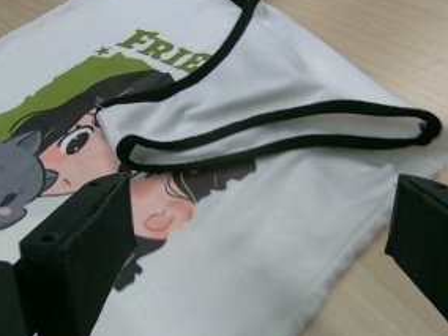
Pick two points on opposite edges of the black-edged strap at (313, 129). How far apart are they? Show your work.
Real size ~ 18.7 cm
Opposite edges: (115, 151), (436, 117)
Size in pixels = sqrt((436 - 115)**2 + (151 - 117)**2) = 323 px
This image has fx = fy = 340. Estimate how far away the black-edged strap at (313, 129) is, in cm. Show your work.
Depth = focal length * real size / size in pixels = 340 * 18.7 / 323 = 19.7 cm
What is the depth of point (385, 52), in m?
0.26
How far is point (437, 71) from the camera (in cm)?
24.4
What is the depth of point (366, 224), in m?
0.17
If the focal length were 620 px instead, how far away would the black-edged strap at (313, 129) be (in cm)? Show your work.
Depth = focal length * real size / size in pixels = 620 * 18.7 / 323 = 35.9 cm
